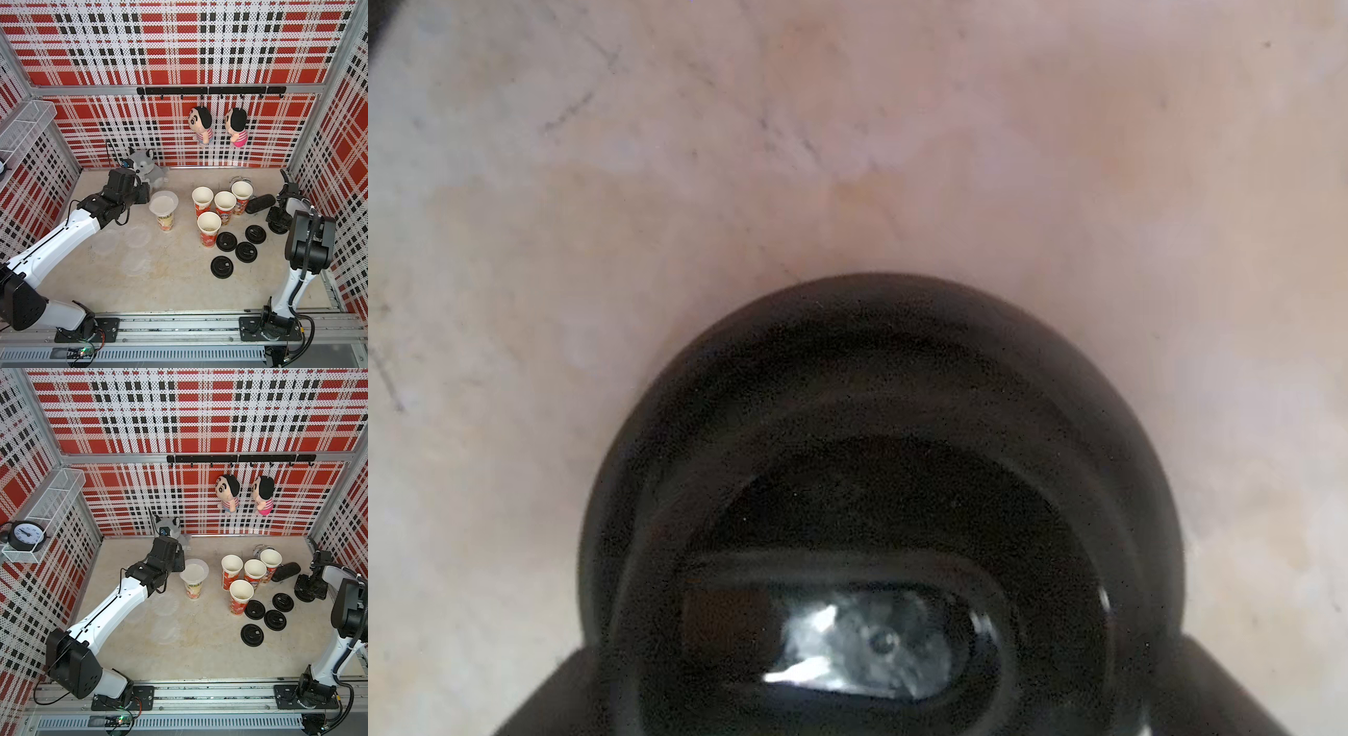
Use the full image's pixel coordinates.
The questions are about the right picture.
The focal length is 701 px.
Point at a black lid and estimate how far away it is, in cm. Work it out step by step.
Pixel: (881, 360)
Edges: (596, 482), (1148, 680)
Size in pixels = sqrt((1148 - 596)^2 + (680 - 482)^2) = 586 px
Real size ≈ 8.0 cm
Distance from the camera = focal length * real size / size in pixels = 701 * 8.0 / 586 = 9.6 cm
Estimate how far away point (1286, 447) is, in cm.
10.7
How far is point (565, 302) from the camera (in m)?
0.103
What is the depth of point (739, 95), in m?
0.098
